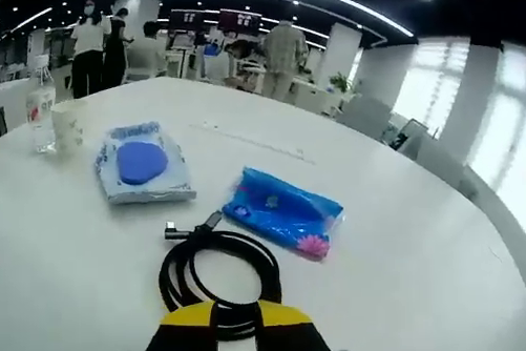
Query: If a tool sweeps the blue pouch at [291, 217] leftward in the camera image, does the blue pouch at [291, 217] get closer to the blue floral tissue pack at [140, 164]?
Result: Yes.
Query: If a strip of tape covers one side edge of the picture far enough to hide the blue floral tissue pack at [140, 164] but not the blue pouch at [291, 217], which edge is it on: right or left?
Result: Left.
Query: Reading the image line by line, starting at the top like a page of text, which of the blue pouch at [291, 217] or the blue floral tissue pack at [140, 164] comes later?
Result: The blue pouch.
